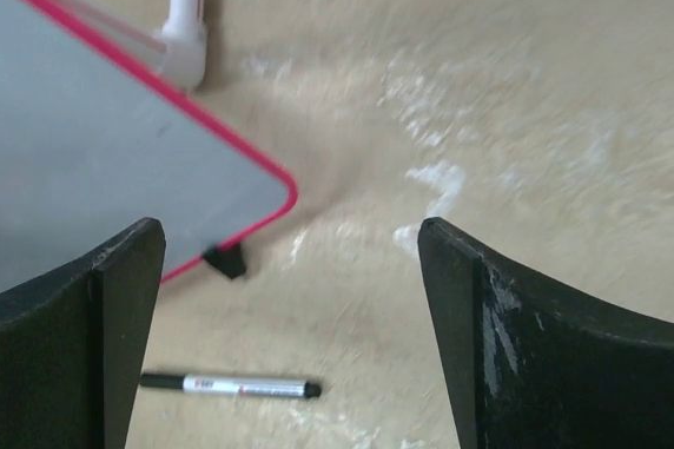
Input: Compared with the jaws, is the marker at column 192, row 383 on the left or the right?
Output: left
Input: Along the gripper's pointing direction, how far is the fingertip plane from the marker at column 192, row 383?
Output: 5.2 cm
